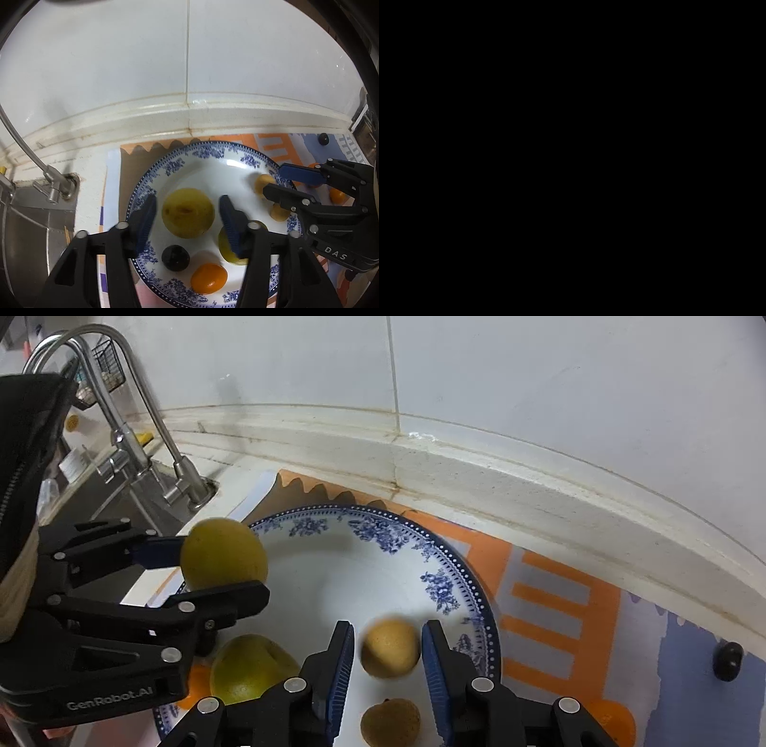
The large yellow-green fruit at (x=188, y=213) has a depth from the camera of 96 mm.
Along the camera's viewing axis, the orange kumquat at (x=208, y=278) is 93 mm out.
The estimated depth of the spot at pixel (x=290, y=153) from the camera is 211 mm.
